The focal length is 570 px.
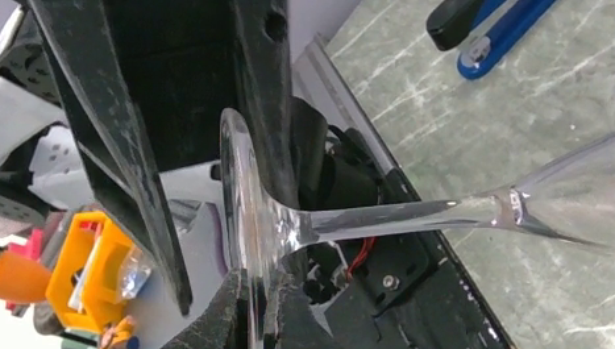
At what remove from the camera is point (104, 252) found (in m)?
0.83

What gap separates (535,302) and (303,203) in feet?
0.55

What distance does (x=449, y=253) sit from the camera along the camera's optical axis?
42.7 cm

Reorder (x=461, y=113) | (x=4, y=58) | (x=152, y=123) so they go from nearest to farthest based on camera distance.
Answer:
(x=152, y=123) → (x=4, y=58) → (x=461, y=113)

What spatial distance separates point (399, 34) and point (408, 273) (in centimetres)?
26.8

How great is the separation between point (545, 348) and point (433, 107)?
0.24m

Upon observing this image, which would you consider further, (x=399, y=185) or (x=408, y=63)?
(x=408, y=63)

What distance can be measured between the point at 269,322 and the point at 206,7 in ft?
0.42

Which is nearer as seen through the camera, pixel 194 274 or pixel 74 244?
pixel 194 274

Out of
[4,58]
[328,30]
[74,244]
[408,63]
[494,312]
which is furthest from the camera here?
[74,244]

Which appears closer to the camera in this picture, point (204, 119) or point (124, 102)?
point (124, 102)

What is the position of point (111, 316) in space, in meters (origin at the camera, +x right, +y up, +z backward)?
(-0.292, -0.211, -0.826)

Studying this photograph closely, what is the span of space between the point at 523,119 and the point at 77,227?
0.72 meters

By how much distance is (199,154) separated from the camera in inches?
8.90

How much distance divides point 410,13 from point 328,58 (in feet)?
0.40

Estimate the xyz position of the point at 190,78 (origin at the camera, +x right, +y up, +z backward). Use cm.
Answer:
(-4.2, 3.4, -20.7)

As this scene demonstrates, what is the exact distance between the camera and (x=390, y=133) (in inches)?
21.30

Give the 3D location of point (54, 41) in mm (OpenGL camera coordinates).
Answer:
(-73, 38, -166)

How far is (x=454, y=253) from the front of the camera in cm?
42.7

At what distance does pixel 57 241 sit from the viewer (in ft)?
3.29

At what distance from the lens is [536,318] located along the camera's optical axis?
0.35 m

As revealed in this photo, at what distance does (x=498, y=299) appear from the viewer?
380 millimetres

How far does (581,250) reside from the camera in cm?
35.1
